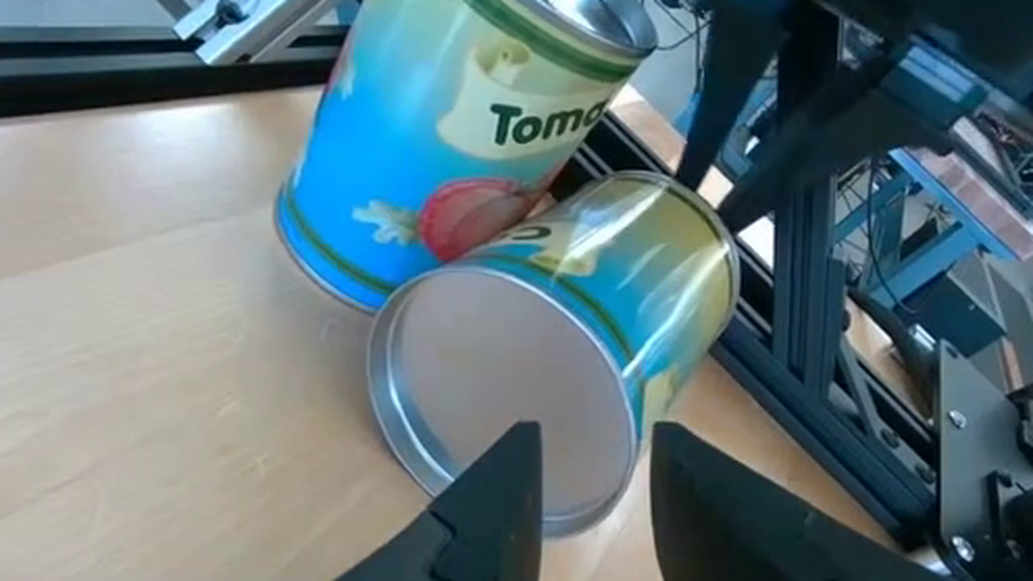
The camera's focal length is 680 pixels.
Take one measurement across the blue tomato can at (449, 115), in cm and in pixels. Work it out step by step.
True size ≈ 5.9 cm
Endpoints: (348, 39), (546, 188)
Apparent size = sqrt((546 - 348)^2 + (188 - 39)^2) = 248 px
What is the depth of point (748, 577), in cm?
7.3
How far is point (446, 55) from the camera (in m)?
0.144
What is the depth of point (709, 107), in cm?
19.2
